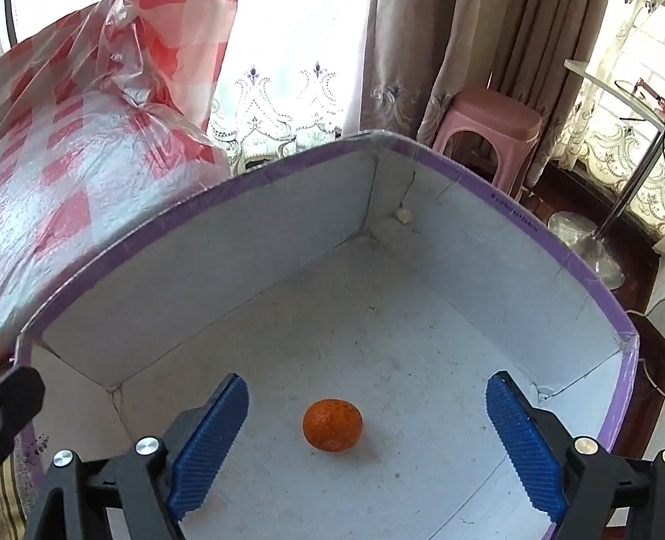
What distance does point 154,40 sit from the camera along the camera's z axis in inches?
10.19

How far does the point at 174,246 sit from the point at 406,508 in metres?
0.23

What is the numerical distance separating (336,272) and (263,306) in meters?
0.07

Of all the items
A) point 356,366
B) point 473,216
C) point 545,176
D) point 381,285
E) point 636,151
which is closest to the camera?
point 473,216

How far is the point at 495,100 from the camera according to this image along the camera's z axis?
889 mm

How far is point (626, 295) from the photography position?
0.95 meters

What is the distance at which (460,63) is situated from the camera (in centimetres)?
76.7

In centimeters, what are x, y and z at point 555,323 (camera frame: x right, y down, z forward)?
(15.8, 3.7, 19.6)

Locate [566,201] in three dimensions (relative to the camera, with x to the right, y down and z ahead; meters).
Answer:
(1.098, -0.349, 1.282)

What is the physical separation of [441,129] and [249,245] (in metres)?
0.92

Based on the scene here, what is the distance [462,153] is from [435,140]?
20.8 centimetres

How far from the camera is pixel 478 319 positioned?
0.26 meters

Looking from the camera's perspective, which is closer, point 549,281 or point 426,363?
point 549,281

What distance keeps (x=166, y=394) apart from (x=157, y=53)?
0.34 meters

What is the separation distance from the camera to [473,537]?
14.1 centimetres

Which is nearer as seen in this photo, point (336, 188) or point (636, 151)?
point (336, 188)

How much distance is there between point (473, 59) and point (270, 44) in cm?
66.5

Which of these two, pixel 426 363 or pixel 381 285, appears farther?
pixel 381 285

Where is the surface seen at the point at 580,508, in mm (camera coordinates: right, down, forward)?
(47, 47, 39)

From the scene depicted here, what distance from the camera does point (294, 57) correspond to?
866mm

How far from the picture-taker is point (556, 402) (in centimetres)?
19.9

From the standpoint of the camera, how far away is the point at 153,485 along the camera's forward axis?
5.5 centimetres

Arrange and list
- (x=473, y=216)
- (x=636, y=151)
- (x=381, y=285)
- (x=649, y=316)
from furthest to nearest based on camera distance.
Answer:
1. (x=636, y=151)
2. (x=649, y=316)
3. (x=381, y=285)
4. (x=473, y=216)
